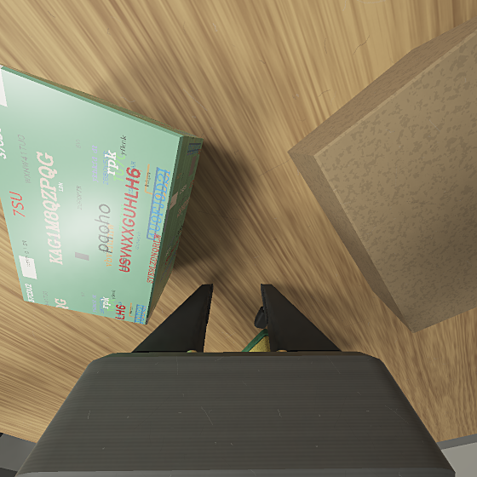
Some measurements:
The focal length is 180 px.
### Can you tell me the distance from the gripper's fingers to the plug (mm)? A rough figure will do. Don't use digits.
thirty-six millimetres

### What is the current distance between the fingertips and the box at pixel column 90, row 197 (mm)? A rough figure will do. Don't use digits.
ninety-eight millimetres

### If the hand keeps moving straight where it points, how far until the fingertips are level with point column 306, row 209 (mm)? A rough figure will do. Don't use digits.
six millimetres

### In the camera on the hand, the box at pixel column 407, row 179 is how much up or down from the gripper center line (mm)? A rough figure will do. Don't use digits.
up eighty millimetres

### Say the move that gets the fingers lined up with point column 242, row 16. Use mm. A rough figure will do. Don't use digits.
right three millimetres / up one hundred thirty-six millimetres

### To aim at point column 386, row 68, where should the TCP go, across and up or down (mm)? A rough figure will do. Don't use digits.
right sixty-seven millimetres / up one hundred twenty millimetres

